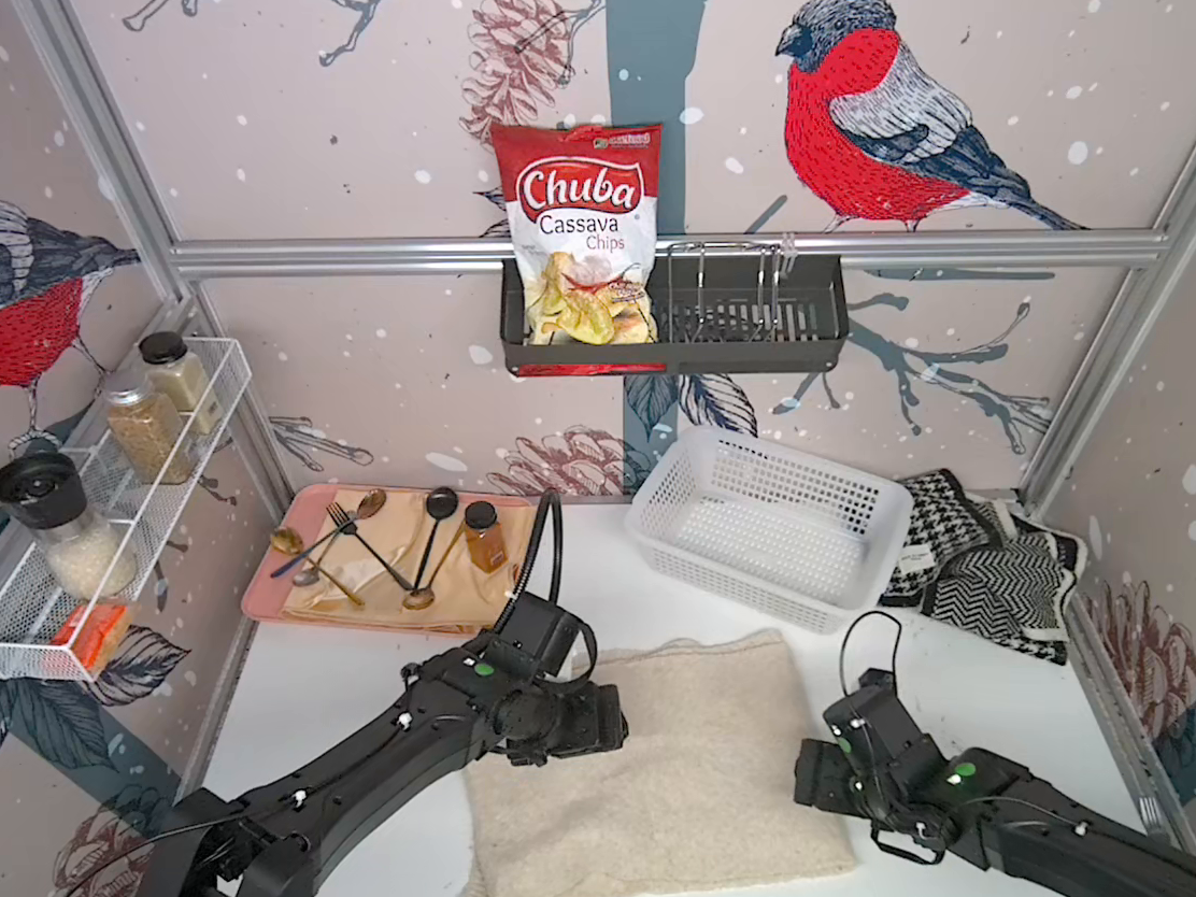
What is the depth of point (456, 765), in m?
0.583
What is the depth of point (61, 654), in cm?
63.6
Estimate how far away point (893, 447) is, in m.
1.230
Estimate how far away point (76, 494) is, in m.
0.670
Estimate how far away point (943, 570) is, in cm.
108.0
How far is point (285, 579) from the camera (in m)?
1.135
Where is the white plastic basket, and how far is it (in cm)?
(767, 534), 118.9 cm
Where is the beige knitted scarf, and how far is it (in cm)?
(697, 791), 89.9 cm
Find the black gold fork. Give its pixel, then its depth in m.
(339, 517), 1.196 m
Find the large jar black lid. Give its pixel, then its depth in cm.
(83, 559), 68.5 cm
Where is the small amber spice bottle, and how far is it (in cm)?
(486, 550), 110.4 cm
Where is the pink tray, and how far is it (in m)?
(371, 555), 1.155 m
